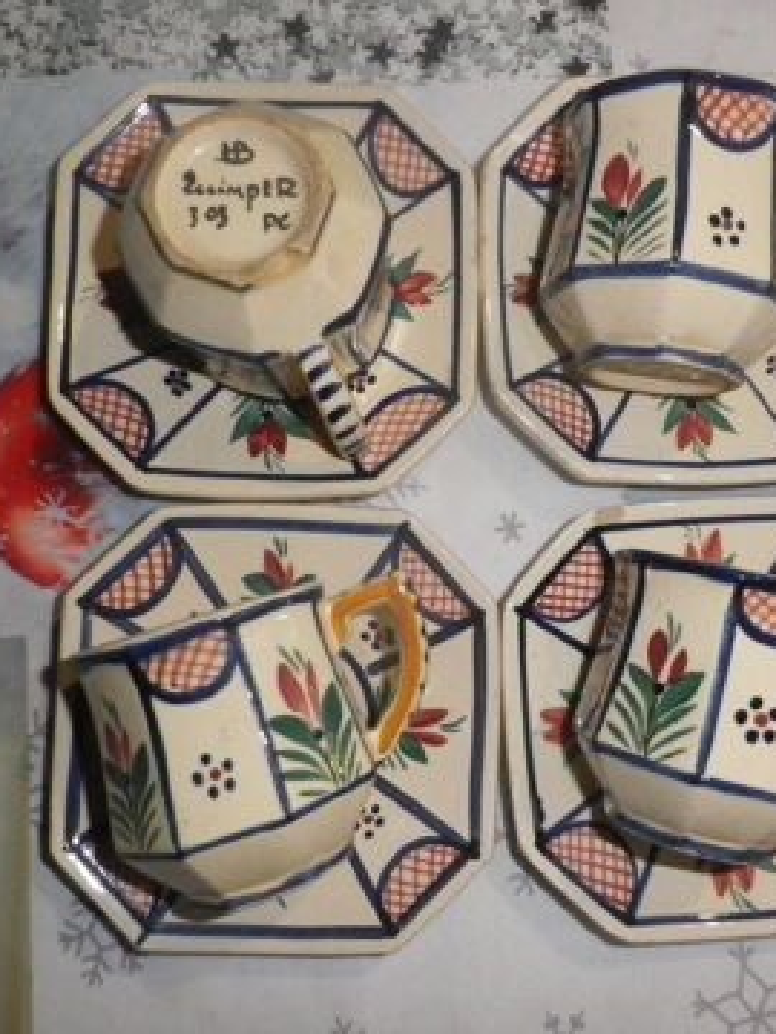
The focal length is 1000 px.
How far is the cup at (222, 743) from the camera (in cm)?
28.9
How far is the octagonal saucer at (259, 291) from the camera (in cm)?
33.7
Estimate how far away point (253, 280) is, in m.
0.262
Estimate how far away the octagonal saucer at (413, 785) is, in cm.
32.4
